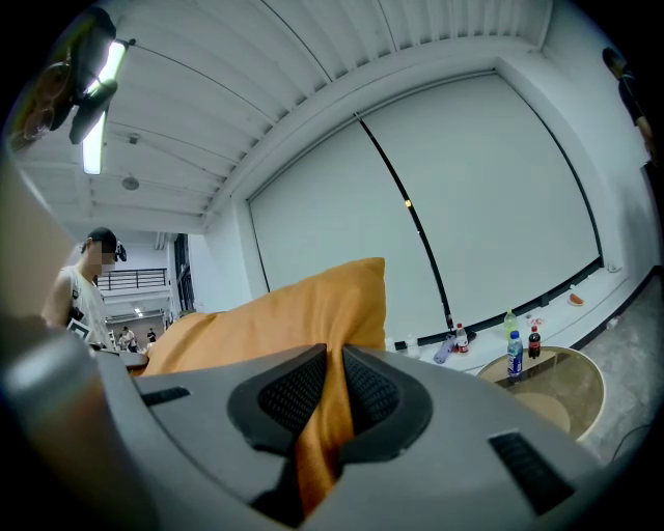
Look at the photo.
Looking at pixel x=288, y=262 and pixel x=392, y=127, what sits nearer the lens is pixel x=392, y=127.
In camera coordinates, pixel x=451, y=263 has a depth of 0.954m.
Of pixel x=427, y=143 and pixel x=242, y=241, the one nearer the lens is pixel x=427, y=143.
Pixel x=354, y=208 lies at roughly 1.275m from the camera.
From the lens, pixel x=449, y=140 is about 0.865m away.
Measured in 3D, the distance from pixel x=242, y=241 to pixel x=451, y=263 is 2.111m.
